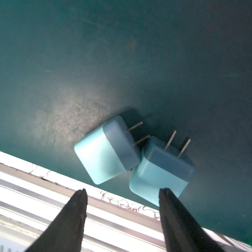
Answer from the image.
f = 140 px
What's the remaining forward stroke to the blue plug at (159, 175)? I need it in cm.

2.6

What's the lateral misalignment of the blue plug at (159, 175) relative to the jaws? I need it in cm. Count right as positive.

2.9

